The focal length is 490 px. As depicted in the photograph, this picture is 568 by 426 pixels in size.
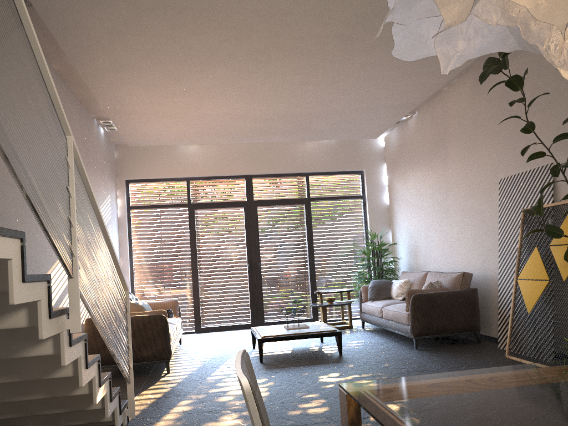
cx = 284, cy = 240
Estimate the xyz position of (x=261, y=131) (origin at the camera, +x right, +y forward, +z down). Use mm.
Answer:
(-377, 8252, -1829)

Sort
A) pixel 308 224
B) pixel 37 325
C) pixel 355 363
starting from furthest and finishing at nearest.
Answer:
pixel 308 224, pixel 355 363, pixel 37 325

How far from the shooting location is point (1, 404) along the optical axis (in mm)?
3193

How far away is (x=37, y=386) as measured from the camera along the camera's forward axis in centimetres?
296

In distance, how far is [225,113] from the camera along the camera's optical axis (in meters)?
7.21

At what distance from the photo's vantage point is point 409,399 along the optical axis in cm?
154

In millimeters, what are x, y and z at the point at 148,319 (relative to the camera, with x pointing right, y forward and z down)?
(-1552, 5622, 906)

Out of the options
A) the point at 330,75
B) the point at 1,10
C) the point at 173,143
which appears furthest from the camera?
the point at 173,143

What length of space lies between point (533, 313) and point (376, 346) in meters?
2.08

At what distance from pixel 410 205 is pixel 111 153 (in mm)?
5328

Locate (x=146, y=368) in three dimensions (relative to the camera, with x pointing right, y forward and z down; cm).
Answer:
(-170, 607, 158)

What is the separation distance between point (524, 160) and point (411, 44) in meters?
4.74

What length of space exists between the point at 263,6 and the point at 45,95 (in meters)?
2.70

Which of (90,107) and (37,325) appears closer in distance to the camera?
(37,325)

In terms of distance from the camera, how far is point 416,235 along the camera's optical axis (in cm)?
847

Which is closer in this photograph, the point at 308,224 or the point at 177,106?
the point at 177,106

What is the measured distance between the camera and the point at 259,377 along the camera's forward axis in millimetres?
5148

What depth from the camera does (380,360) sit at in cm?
560

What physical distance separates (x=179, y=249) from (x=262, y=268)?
158cm

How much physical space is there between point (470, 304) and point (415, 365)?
4.74ft

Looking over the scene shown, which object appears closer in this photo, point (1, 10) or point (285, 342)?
point (1, 10)

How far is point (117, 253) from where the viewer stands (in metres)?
8.66

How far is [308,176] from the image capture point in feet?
31.4
